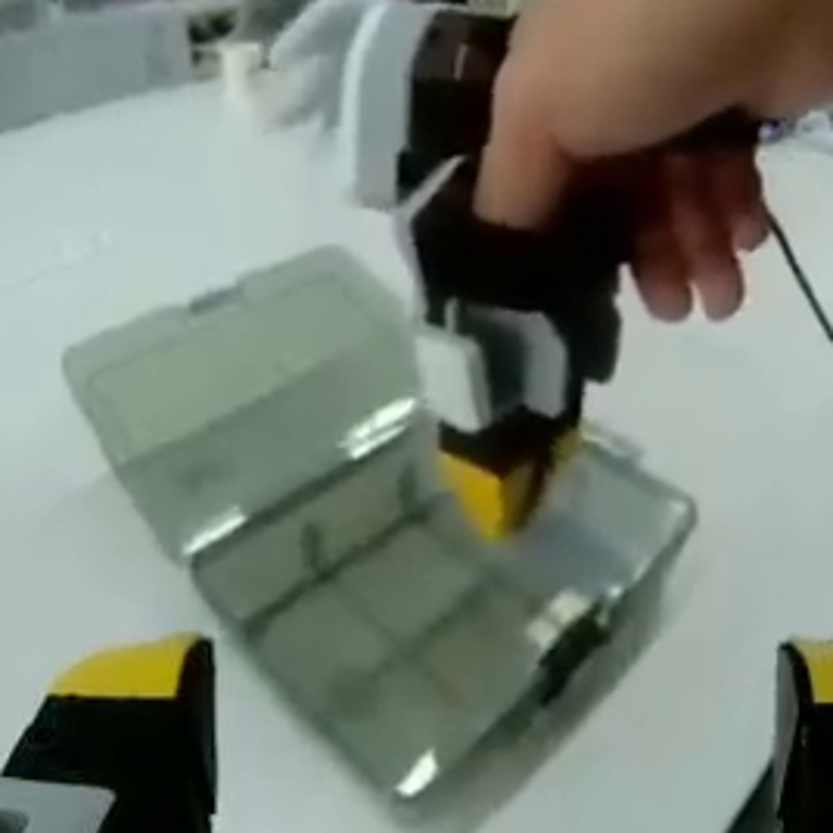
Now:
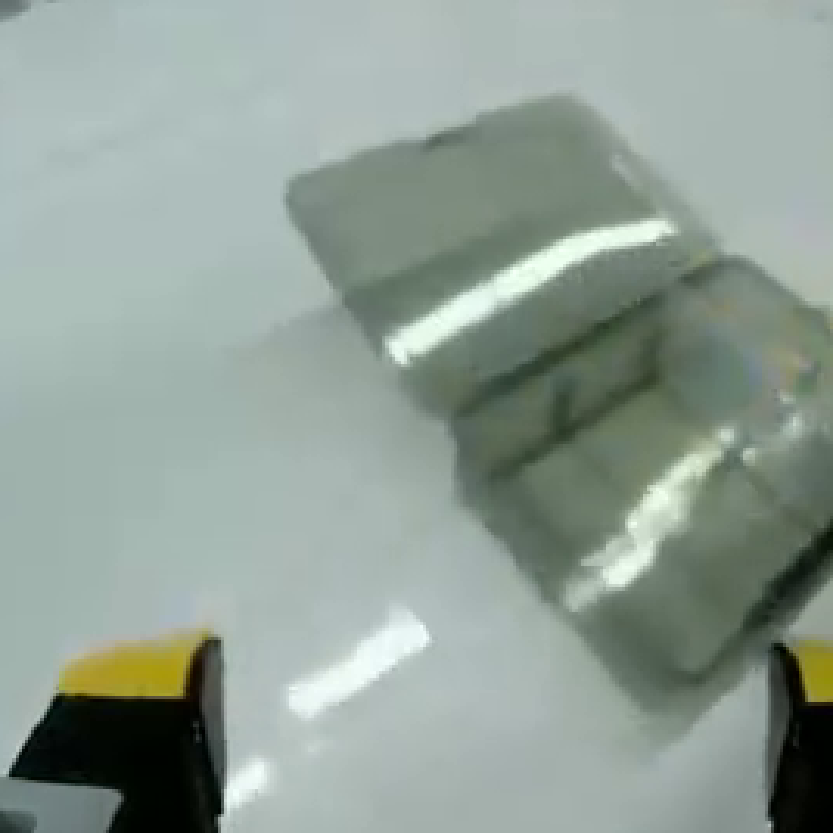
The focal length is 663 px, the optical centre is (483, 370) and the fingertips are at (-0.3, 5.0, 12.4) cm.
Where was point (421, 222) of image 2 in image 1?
[181, 382]
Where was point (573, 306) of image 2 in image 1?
[321, 449]
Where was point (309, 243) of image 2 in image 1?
[83, 409]
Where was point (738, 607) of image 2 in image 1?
[500, 723]
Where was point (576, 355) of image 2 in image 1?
[315, 496]
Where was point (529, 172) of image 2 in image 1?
[288, 324]
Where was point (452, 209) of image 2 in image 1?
[211, 368]
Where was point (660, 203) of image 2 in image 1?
[417, 339]
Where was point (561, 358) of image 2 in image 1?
[298, 501]
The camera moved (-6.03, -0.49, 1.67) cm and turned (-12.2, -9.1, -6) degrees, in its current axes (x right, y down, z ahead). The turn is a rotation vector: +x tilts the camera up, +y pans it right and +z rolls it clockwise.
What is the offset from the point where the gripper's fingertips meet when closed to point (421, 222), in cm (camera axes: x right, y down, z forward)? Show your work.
In image 1: (181, 382)
Lens distortion: too large to triangulate
Depth: about 26.9 cm
Right of the camera = (x - centre x) * depth / focal length = (421 - 483) * 26.9 / 663 = -2.5 cm
Down from the camera = (y - centre y) * depth / focal length = (222 - 370) * 26.9 / 663 = -6.0 cm
Offset = (right, down, depth) - fingertips = (-2.5, -6.0, 26.9) - (-0.3, 5.0, 12.4) = (-2.2, -11.0, 14.5) cm
Would closing now pinch that exact spot? no
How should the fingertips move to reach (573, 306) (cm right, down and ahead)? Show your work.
In image 1: (321, 449)
Lens distortion: small
With the camera's turn undone = (321, 449) rotated by (12.2, 9.1, 6) degrees = (430, 296)
Disparity in x = 430 - 573 = -143 px
Pixels from centre = 430 - 483 = -53 px
Depth = (focal length * move right - pixels from centre * move ahead) / disparity = (663 * (-6.03) - (-53) * 1.67) / (-143) = (-3997.89 - (-88.51)) / (-143) = -3909.38 / (-143) = 27.3 cm
Right of the camera = (x - centre x) * depth / focal length = (573 - 483) * 27.3 / 663 = 3.7 cm
Down from the camera = (y - centre y) * depth / focal length = (306 - 370) * 27.3 / 663 = -2.6 cm
Offset = (right, down, depth) - fingertips = (3.7, -2.6, 27.3) - (-0.3, 5.0, 12.4) = (4.0, -7.6, 14.9) cm
Would closing now pinch that exact spot? no
